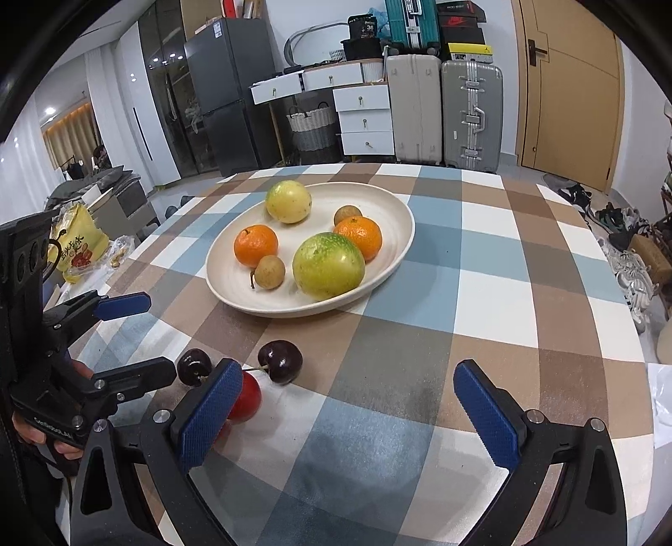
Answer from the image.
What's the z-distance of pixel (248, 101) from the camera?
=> 150 cm.
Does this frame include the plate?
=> Yep.
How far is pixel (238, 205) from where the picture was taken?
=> 39 cm.
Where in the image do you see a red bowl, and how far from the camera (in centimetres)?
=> No red bowl visible.
